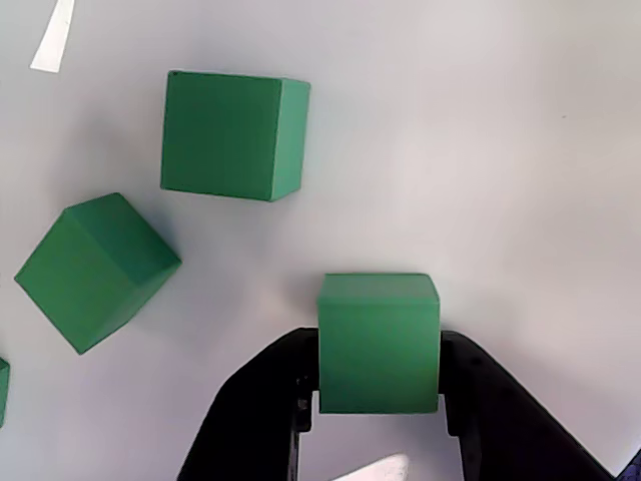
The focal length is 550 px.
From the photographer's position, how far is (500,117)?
102 millimetres

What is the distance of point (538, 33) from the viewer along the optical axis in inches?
3.87

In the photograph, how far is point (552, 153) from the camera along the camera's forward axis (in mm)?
101

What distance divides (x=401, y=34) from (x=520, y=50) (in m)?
0.024

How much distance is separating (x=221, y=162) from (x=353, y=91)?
31 mm

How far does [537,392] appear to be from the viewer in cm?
10.9

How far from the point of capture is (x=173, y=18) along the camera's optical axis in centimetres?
11.1

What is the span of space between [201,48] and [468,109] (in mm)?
59

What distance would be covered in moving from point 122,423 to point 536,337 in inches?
4.13

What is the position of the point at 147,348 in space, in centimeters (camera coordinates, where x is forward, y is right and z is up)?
(12.1, -5.1, -2.7)

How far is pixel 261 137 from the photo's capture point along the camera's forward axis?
0.090 metres

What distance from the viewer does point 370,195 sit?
108 mm

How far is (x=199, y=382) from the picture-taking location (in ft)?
0.394

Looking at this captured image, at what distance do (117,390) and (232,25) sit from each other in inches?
3.69

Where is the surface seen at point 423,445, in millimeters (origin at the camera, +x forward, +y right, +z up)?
(113, 14, -46)

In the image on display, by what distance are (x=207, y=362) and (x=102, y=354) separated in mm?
31

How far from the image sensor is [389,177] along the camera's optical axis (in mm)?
107

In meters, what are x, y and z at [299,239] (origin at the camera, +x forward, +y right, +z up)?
(0.111, -0.012, -0.001)
